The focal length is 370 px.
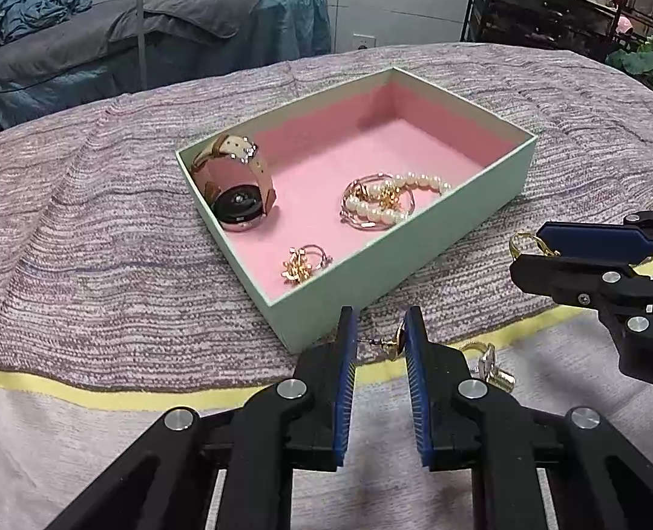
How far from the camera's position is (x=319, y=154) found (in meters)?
0.292

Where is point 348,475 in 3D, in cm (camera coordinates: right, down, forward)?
(0.6, 9.2, 14.3)

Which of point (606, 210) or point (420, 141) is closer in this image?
point (606, 210)

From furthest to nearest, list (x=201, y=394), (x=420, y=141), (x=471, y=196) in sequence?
(x=420, y=141) → (x=471, y=196) → (x=201, y=394)

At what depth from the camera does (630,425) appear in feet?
0.415

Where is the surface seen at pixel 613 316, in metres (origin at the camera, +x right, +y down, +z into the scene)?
(0.090, 0.020, 0.093)

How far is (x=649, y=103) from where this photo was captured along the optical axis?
35.4 cm

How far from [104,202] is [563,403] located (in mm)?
333

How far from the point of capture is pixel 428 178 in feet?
0.831

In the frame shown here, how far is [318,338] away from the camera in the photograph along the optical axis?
191 millimetres

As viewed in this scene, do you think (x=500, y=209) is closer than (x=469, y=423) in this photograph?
No

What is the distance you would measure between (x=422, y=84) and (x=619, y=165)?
7.90 inches

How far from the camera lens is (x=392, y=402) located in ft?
0.542

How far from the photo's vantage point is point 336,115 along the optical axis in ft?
0.940

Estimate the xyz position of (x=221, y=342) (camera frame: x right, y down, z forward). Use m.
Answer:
(-0.056, 0.042, 0.192)

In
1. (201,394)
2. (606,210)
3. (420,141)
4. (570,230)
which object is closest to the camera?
(570,230)

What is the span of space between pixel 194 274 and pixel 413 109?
223 millimetres

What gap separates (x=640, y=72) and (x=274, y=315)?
2452 mm

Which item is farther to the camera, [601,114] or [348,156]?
[601,114]

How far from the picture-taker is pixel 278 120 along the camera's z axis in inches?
10.27

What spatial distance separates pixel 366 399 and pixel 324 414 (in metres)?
0.099

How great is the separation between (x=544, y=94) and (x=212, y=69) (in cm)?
71.9

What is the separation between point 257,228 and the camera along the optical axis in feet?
0.806
